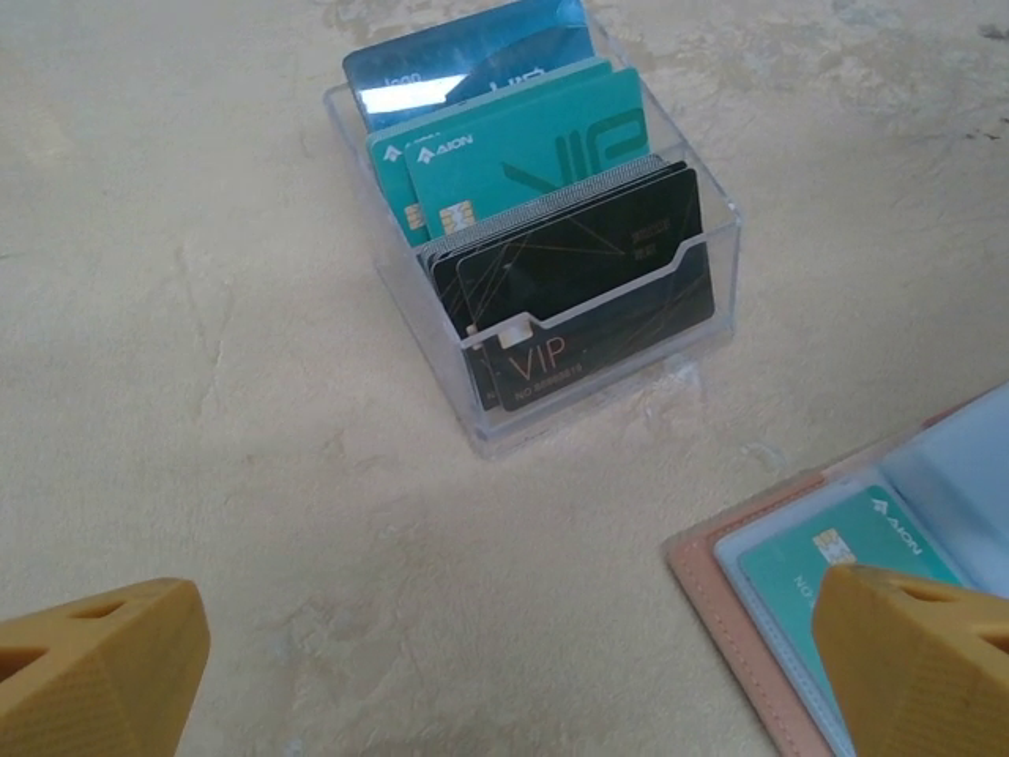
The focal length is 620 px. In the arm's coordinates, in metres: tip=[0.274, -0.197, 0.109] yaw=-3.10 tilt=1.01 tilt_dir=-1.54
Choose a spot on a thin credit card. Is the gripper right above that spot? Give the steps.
Thin credit card: at (421, 71)
Spot straight below the gripper: (497, 668)
Error right in the image ≈ -0.026 m
Error up in the image ≈ 0.169 m
Image right, in the arm's axes = (cos(yaw), sin(yaw)) = (cos(-3.10), sin(-3.10)) = (-0.999, -0.042)
Image up, in the arm's axes = (-sin(yaw), cos(yaw)) = (0.042, -0.999)
Move = error right × image right + error up × image up = -0.026 × (-0.999, -0.042) + 0.169 × (0.042, -0.999) = (0.033, -0.168) m
Target = tip + move = (0.274, -0.197) + (0.033, -0.168) = (0.307, -0.365) m
Distance to move = √(0.033² + (-0.168)²) = 0.171 m
Lined up (within 0.02 m)? 0.171 ≥ 0.02, so no
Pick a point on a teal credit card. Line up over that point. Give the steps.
Teal credit card: at (502, 158)
Spot straight below the gripper: (497, 668)
Error right in the image ≈ 0.000 m
Error up in the image ≈ 0.142 m
Image right, in the arm's axes = (cos(yaw), sin(yaw)) = (cos(-3.10), sin(-3.10)) = (-0.999, -0.042)
Image up, in the arm's axes = (-sin(yaw), cos(yaw)) = (0.042, -0.999)
Move = error right × image right + error up × image up = 0.000 × (-0.999, -0.042) + 0.142 × (0.042, -0.999) = (0.006, -0.142) m
Target = tip + move = (0.274, -0.197) + (0.006, -0.142) = (0.280, -0.339) m
Distance to move = √(0.006² + (-0.142)²) = 0.142 m
Lined up before moving (within 0.02 m)? 0.142 ≥ 0.02, so no
